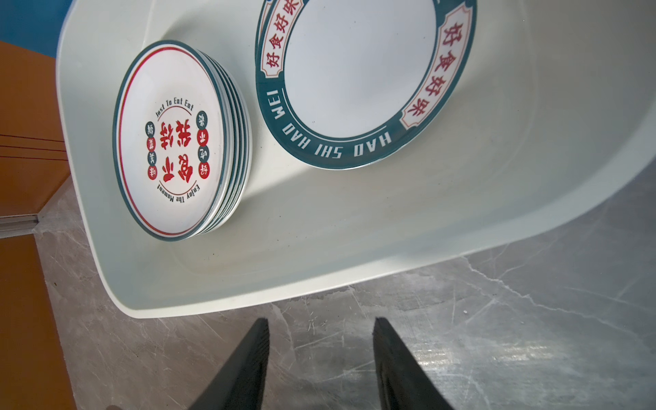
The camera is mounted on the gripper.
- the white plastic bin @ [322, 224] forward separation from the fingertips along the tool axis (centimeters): 14
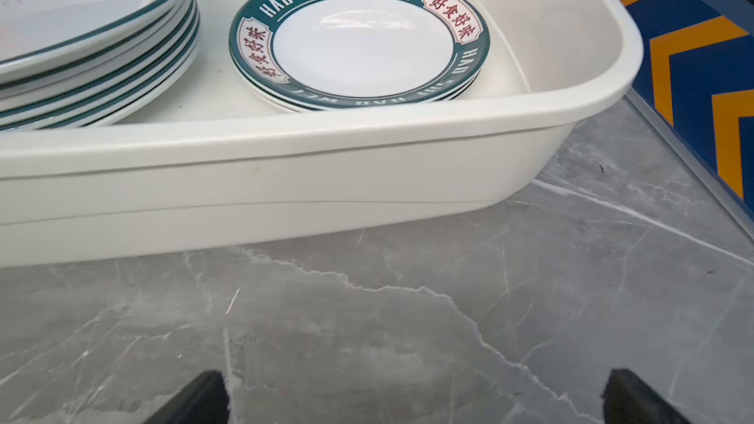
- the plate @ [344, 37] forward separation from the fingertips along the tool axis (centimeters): 25
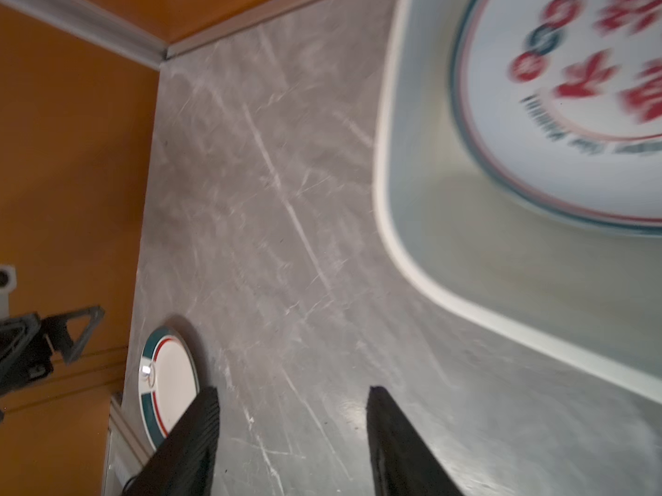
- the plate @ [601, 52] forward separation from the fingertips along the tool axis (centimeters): 14
